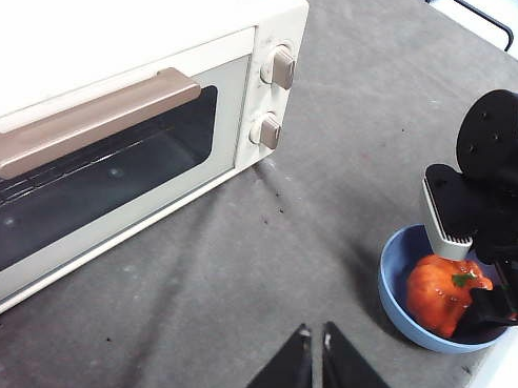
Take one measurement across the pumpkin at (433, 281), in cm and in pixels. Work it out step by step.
Real size ~ 6.1 cm
Endpoints: (415, 266), (466, 309)
Size in the image = sqrt((466 - 415)**2 + (309 - 266)**2) = 67 px
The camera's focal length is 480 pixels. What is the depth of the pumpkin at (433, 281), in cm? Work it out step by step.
Depth = focal length * real size / size in the image = 480 * 6.1 / 67 = 43.7 cm
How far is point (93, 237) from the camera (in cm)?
40.0
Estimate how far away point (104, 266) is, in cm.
43.7
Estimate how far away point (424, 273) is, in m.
0.453
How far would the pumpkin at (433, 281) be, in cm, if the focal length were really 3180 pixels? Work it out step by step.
Depth = focal length * real size / size in the image = 3180 * 6.1 / 67 = 289.5 cm
